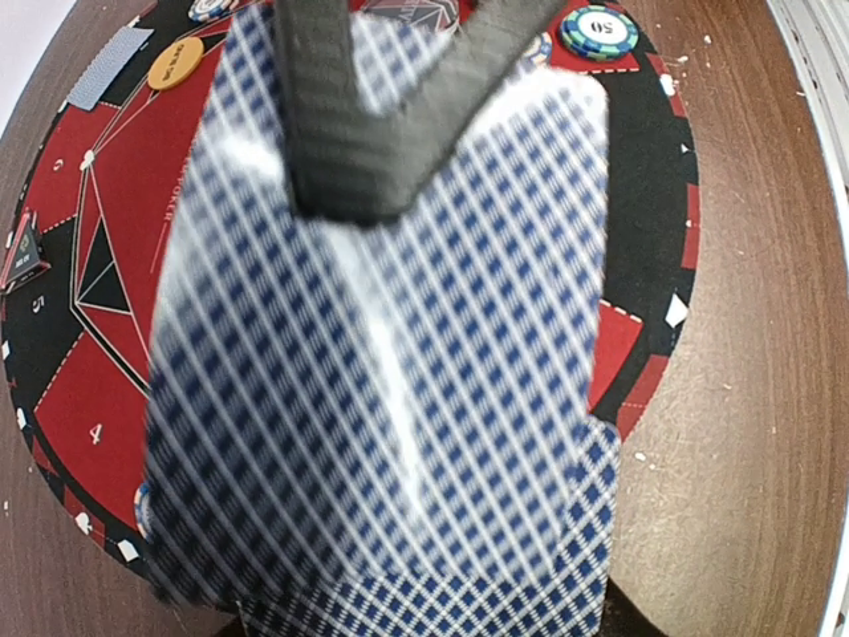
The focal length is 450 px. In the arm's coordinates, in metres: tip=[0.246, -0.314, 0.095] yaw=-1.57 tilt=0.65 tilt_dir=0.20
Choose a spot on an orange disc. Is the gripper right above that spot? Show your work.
Orange disc: pixel (181, 59)
Spot straight below the gripper: (441, 563)
Error right in the picture: about -0.195 m
Error up in the picture: about 0.267 m
Picture right, in the arm's axes = (cos(yaw), sin(yaw)) = (cos(-1.57), sin(-1.57)) = (0.001, -1.000)
Picture up, in the arm's axes = (-sin(yaw), cos(yaw)) = (1.000, 0.001)
Move = error right * picture right + error up * picture up = -0.195 * (0.001, -1.000) + 0.267 * (1.000, 0.001) = (0.267, 0.195) m
Target = tip + move = (0.246, -0.314) + (0.267, 0.195) = (0.513, -0.119) m
Distance to move = sqrt(0.267^2 + 0.195^2) = 0.331 m
Lined up (within 0.02 m)? 0.331 >= 0.02, so no
